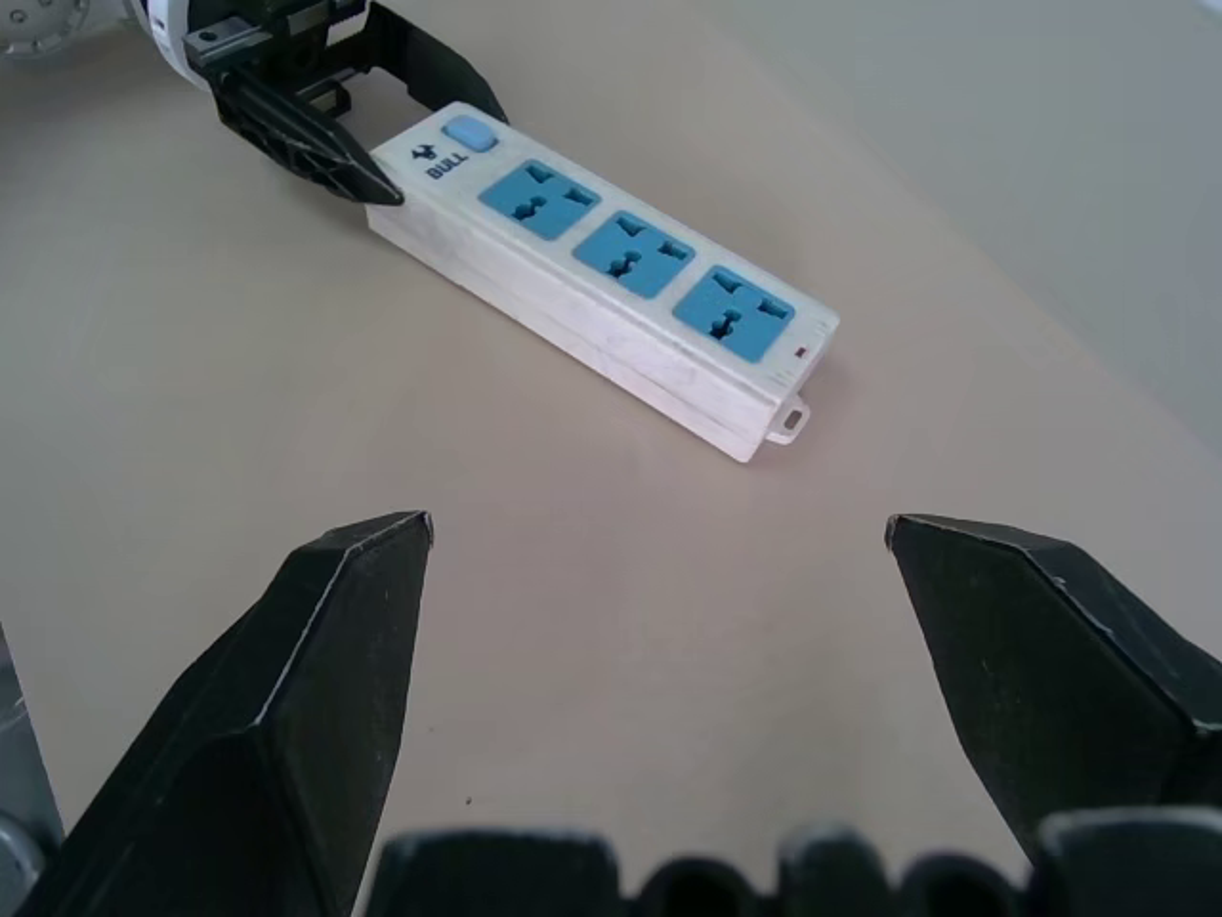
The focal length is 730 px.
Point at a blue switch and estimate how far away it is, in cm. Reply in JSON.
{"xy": [464, 128], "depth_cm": 27.2}
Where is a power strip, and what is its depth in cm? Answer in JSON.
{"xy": [694, 329], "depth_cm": 24.2}
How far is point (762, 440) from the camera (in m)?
0.25
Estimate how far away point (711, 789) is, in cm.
19.6
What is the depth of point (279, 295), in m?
0.26
